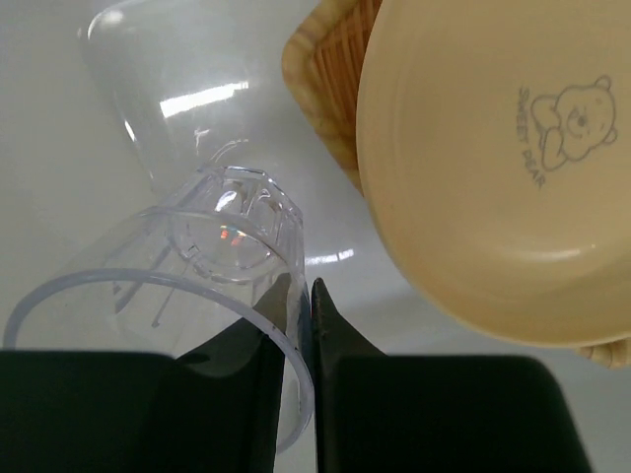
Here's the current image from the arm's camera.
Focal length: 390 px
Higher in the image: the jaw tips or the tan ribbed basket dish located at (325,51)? the tan ribbed basket dish located at (325,51)
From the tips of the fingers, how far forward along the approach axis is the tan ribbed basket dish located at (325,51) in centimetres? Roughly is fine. 6
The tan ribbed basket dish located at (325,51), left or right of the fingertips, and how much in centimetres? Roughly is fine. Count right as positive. 1
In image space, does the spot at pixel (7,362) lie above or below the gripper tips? below
